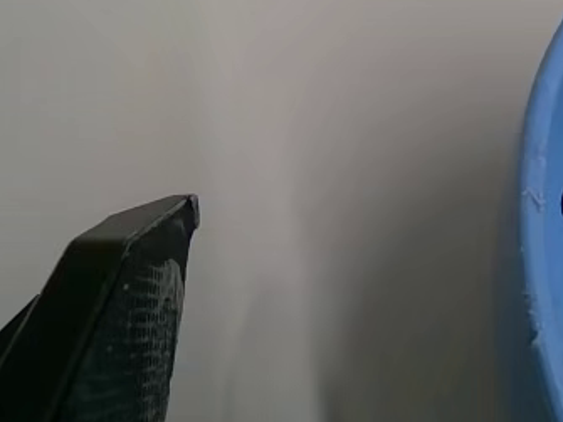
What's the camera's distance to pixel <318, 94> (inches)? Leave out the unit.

6.1

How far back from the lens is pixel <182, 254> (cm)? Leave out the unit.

9.8

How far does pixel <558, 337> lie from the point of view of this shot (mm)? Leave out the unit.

69

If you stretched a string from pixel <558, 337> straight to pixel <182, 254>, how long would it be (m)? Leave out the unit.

0.053

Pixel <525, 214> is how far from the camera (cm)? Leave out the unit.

7.7

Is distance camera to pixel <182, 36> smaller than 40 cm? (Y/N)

Y

